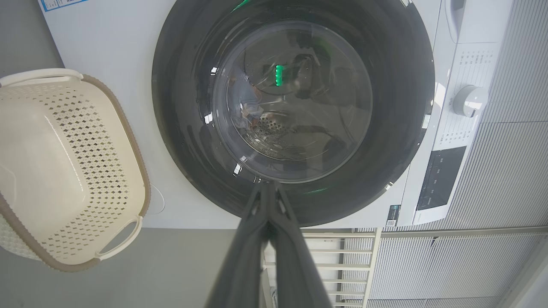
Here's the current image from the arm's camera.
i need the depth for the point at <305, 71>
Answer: Depth: 383 mm.
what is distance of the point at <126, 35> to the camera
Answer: About 365 mm from the camera.
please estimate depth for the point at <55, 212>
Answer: I'd say 399 mm.
